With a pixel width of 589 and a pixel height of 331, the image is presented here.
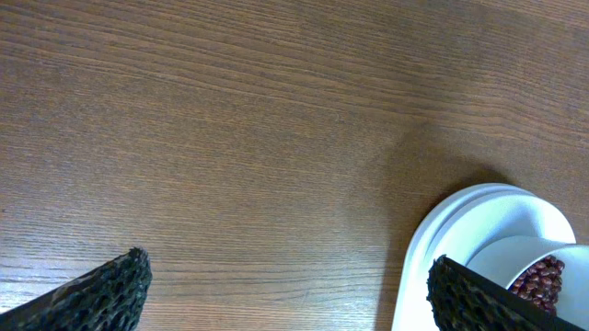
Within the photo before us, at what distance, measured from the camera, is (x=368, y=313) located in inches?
10.94

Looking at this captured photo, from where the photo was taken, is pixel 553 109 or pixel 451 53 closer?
pixel 451 53

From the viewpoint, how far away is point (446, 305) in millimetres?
88

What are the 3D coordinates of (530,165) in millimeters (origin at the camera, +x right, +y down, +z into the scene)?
(225, -1, 282)

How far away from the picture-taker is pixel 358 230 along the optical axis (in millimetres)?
263

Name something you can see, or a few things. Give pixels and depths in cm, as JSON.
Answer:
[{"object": "scale", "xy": [433, 248], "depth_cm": 23.9}]

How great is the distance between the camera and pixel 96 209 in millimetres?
225

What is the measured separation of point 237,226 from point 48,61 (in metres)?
0.18

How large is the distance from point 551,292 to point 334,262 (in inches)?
7.10

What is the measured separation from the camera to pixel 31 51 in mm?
204

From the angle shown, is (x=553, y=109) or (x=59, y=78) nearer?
(x=59, y=78)

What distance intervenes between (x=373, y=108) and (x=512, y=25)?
0.481ft

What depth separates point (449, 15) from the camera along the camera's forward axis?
0.814 ft

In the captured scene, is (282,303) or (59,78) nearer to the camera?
(59,78)

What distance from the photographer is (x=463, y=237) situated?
0.23 meters

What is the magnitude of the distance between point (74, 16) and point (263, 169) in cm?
17.1

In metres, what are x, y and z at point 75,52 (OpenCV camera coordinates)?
(-0.154, -0.080, 0.208)

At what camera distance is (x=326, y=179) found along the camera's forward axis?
25.1 cm
